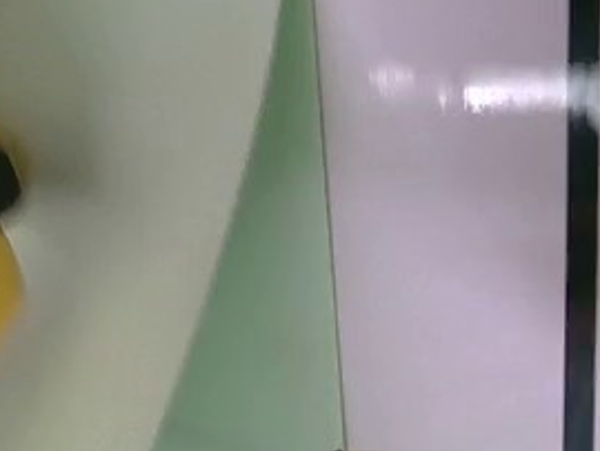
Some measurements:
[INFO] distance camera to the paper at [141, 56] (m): 0.148
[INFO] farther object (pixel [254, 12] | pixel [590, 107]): pixel [254, 12]
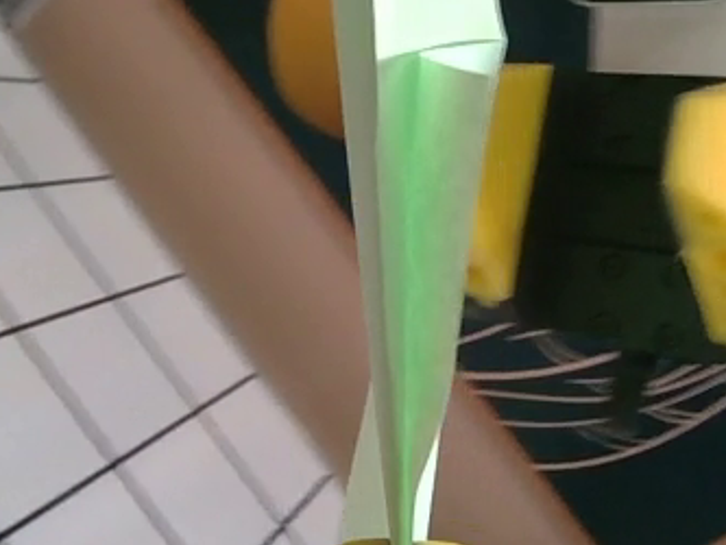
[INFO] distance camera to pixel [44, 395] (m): 0.507
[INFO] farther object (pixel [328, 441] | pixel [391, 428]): pixel [328, 441]
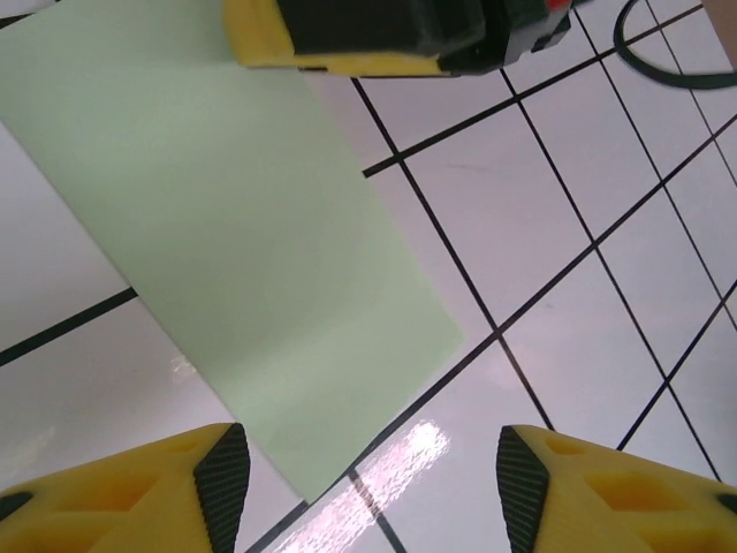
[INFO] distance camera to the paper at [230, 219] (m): 0.178
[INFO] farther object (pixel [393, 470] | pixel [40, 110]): pixel [393, 470]
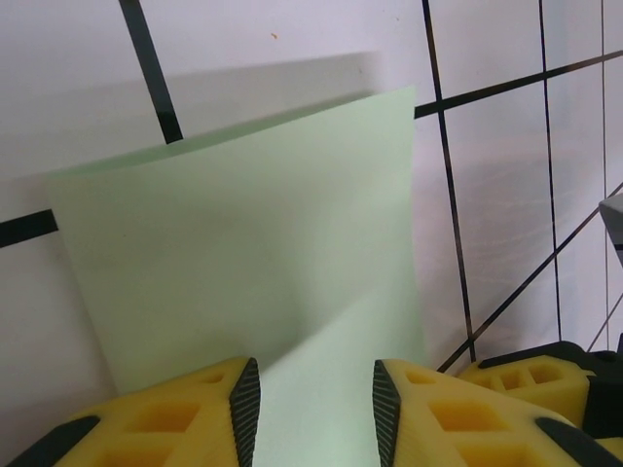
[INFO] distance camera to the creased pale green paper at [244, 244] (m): 0.093
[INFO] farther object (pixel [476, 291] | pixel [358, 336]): pixel [476, 291]
